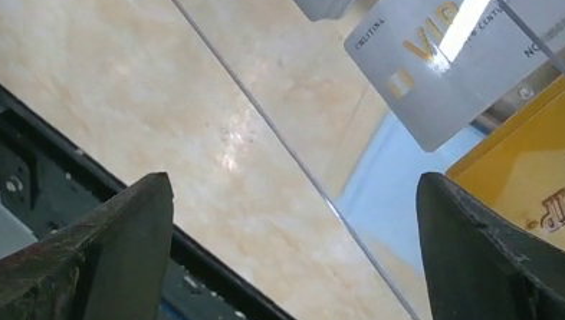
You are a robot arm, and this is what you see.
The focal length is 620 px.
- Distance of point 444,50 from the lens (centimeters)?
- The depth is 21.0 centimeters.
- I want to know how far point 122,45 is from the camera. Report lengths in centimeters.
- Roughly 36.6 centimeters from the viewpoint.
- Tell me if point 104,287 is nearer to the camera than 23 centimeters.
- Yes.
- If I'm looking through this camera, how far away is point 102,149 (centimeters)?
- Somewhere near 44.4 centimeters.
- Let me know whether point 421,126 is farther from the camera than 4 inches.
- Yes.
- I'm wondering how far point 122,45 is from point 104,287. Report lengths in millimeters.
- It's about 287 millimeters.
